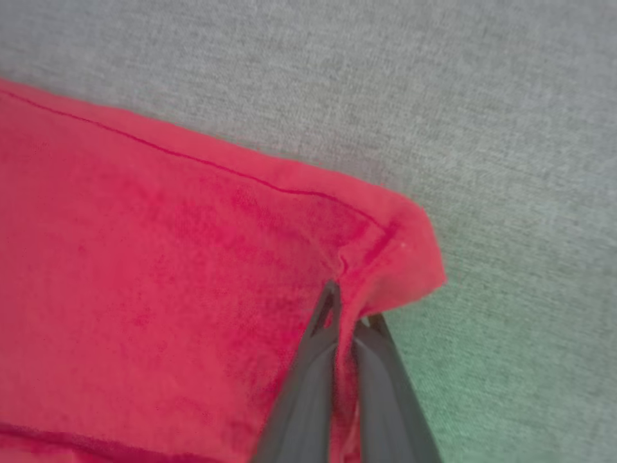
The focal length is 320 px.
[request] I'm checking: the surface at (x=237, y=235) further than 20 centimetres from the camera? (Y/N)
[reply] N
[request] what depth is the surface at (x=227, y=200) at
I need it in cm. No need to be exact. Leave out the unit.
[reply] 10
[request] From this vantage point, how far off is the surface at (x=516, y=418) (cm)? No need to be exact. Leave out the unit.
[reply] 10
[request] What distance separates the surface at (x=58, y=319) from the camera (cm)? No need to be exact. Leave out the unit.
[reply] 11
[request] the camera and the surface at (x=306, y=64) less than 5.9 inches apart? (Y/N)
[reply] Y
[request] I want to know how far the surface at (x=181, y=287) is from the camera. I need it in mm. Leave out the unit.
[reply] 107
